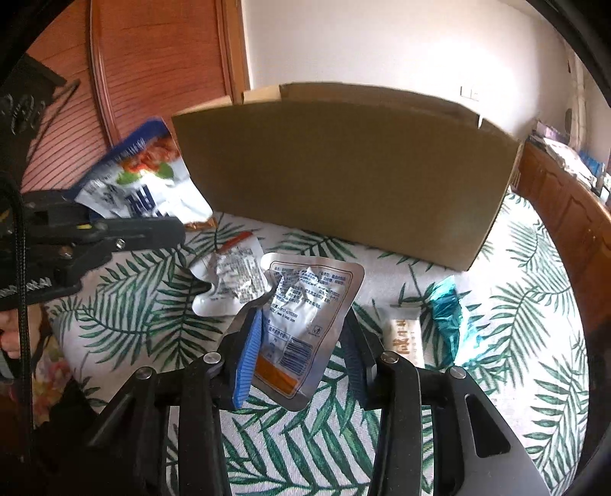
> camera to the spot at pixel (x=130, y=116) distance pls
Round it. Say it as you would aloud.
Fifty-nine centimetres.
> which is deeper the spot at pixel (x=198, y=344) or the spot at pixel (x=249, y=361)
The spot at pixel (x=198, y=344).
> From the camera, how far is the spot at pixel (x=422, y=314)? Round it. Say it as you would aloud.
Fifteen centimetres.
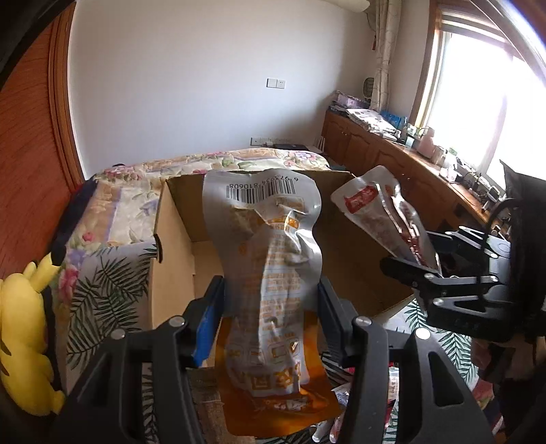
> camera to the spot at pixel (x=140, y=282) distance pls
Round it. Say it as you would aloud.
Twenty-six centimetres.
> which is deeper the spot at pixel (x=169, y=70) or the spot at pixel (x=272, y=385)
The spot at pixel (x=169, y=70).
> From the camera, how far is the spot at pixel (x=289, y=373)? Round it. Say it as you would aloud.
Eight centimetres.
